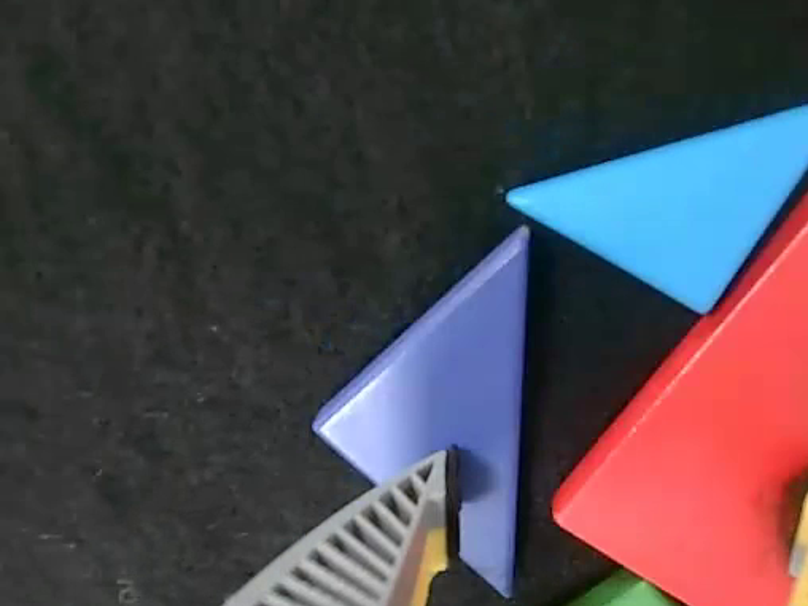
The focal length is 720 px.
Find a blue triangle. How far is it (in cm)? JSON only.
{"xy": [684, 207], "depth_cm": 10.3}
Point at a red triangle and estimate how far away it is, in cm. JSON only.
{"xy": [732, 454], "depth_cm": 11.6}
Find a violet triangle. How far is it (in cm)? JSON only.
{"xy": [454, 406], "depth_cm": 11.8}
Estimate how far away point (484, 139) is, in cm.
10.5
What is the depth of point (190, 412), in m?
0.124
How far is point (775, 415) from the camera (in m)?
0.114
